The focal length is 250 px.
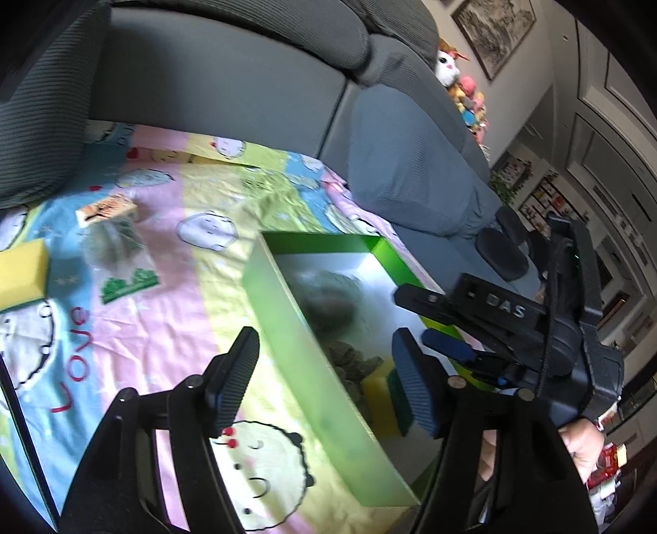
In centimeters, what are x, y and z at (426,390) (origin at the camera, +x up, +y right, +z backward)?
(-4.2, 3.4, -7.5)

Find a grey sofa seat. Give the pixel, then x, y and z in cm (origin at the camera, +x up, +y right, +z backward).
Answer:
[214, 95], at (35.9, -23.7, -39.3)

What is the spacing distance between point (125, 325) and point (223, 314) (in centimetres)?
10.2

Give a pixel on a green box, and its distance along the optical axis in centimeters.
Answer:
(288, 329), 20.0 centimeters

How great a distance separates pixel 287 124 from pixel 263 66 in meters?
0.166

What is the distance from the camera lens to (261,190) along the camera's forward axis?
45.6cm

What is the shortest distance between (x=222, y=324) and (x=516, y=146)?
5.203 m

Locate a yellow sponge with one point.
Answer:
(21, 275)

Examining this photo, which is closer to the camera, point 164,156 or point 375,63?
point 164,156

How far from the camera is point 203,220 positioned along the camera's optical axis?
31.4cm

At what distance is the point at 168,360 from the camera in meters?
0.171

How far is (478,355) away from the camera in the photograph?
0.179 meters

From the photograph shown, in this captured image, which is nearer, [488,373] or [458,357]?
[488,373]

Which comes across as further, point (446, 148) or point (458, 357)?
point (446, 148)

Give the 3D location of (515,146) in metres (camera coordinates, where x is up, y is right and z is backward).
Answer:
(2.232, 3.435, -3.269)

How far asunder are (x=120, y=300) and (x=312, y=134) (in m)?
0.591

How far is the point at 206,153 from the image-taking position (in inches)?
17.11

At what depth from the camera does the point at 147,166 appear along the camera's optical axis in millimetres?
355

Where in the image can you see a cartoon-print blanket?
(173, 329)

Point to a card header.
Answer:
(106, 210)

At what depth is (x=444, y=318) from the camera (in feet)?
0.483

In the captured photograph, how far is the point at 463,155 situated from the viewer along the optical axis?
3.356ft
